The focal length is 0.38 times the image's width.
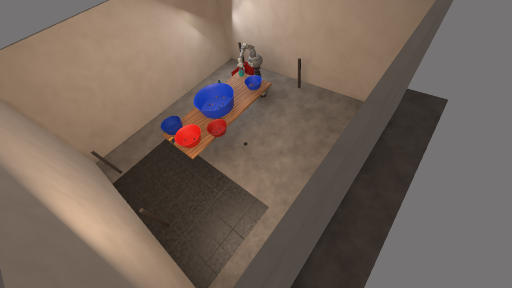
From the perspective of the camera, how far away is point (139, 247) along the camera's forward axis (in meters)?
2.533

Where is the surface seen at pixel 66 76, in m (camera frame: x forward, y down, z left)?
(3.618, -1.193, 3.350)

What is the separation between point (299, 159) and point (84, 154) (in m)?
4.525

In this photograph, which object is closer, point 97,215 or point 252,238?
point 97,215

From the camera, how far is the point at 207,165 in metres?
4.090

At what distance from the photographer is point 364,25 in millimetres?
3424

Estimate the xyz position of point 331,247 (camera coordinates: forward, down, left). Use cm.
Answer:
(291.0, 147.2, -107.4)

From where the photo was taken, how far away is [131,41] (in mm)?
4141

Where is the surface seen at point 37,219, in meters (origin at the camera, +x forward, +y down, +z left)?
(1.502, 0.554, 1.604)

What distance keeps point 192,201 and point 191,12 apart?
429.7 centimetres

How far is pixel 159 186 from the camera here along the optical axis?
13.050 feet

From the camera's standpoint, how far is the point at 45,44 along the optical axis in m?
3.259

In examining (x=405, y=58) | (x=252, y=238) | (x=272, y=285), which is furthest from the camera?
(x=252, y=238)

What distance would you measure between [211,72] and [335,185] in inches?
219.35

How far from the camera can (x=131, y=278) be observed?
71.28 inches

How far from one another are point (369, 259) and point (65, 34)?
5795mm

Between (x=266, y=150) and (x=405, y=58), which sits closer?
(x=405, y=58)

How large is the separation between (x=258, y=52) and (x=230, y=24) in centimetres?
103.2

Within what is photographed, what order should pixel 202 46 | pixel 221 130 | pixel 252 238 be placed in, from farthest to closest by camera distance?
1. pixel 202 46
2. pixel 221 130
3. pixel 252 238

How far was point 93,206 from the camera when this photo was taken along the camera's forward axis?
8.194ft

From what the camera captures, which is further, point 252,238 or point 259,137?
point 259,137

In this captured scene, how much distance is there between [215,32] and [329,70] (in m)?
3.239

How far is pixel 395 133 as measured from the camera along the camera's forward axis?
3.844 metres
